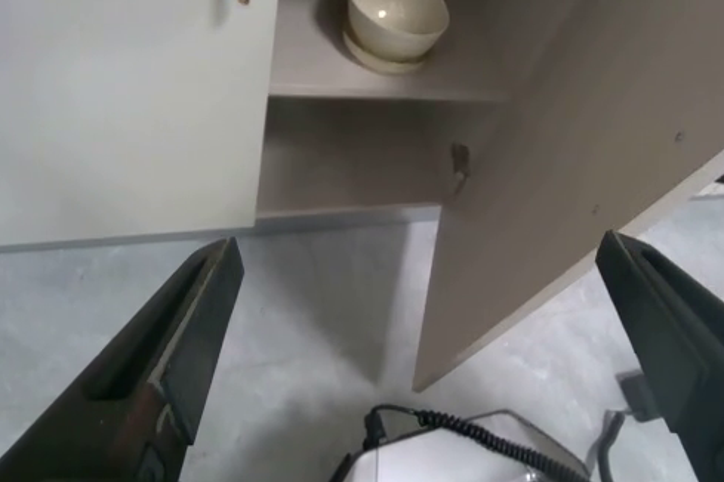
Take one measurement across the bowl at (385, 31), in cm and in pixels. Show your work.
Actual size: about 12.8 cm
Opposite edges: (353, 31), (444, 31)
Size in the image = 444 - 353 = 91 px
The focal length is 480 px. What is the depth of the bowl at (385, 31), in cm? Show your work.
Depth = focal length * actual size / size in the image = 480 * 12.8 / 91 = 67.5 cm
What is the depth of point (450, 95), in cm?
71.1
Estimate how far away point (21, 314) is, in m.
0.793
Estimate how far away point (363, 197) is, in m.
0.937
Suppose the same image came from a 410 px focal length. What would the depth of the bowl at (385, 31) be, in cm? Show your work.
Depth = focal length * actual size / size in the image = 410 * 12.8 / 91 = 57.7 cm
